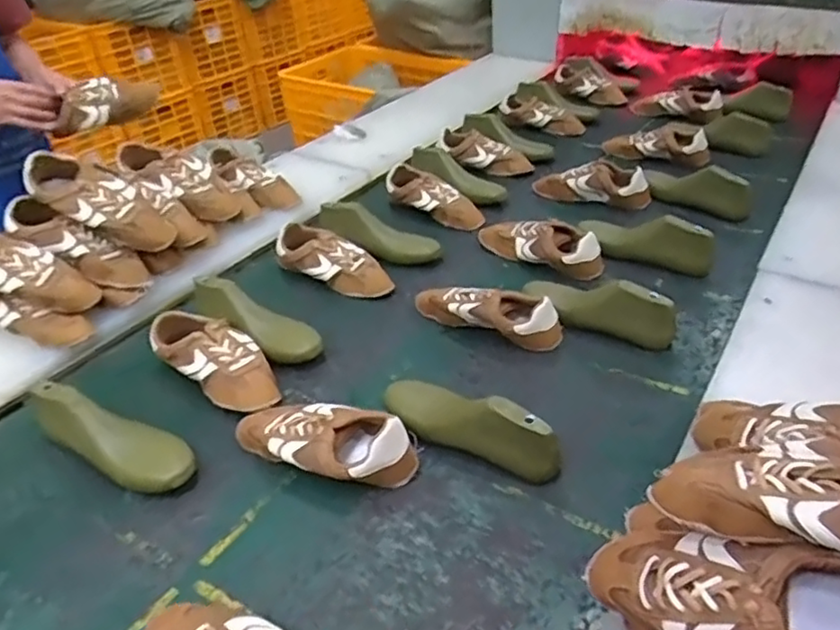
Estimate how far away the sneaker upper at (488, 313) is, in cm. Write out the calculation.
Endpoints: (415, 302), (563, 328)
Physical span ≈ 23.9 cm
Span in pixels = √((563 − 415)² + (328 − 302)²) = 150 px
Focal length ≈ 630 px
Distance = focal length × physical span ÷ span in pixels = 630 × 23.9 ÷ 150 = 100.4 cm
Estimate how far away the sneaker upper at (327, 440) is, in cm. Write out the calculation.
Endpoints: (235, 428), (419, 460)
Physical span ≈ 23.5 cm
Span in pixels = √((419 − 235)² + (460 − 428)²) = 187 px
Distance = focal length × physical span ÷ span in pixels = 630 × 23.5 ÷ 187 = 79.2 cm
